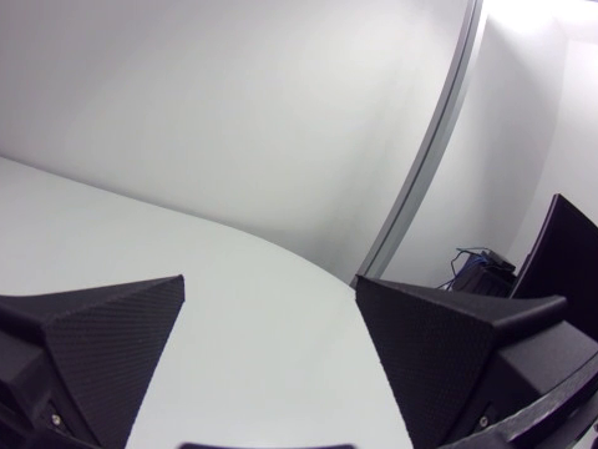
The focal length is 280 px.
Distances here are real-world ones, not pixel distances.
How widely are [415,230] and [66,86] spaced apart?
4.347 ft

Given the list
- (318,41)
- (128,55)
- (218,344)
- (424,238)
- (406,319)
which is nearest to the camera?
(406,319)

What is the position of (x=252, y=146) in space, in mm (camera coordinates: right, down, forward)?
(-130, -218, 769)

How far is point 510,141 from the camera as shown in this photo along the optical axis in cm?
108.3

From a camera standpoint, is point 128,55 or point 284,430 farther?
point 128,55

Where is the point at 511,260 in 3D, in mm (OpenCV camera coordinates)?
(1487, 266, 1562)

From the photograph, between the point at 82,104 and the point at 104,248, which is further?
the point at 82,104

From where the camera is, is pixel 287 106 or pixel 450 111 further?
pixel 287 106

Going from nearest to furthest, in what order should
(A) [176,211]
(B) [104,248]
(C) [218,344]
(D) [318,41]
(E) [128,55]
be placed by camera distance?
1. (C) [218,344]
2. (B) [104,248]
3. (E) [128,55]
4. (D) [318,41]
5. (A) [176,211]

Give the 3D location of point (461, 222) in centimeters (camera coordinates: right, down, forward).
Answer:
(76.9, 0.0, 118.4)

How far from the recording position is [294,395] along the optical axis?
37.4cm

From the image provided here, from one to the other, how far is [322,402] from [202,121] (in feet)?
2.303

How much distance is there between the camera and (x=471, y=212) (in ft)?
3.870

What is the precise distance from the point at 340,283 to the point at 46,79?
1.048 m

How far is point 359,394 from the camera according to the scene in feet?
1.376

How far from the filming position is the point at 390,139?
88.5 centimetres

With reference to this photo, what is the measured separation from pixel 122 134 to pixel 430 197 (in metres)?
1.101

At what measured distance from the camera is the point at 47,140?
0.555 metres

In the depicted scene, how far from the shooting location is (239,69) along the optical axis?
2.166ft

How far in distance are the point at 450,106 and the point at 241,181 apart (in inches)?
24.55

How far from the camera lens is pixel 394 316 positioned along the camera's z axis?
0.086 metres

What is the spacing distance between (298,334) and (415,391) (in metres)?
0.475

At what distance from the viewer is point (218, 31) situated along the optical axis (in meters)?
0.593
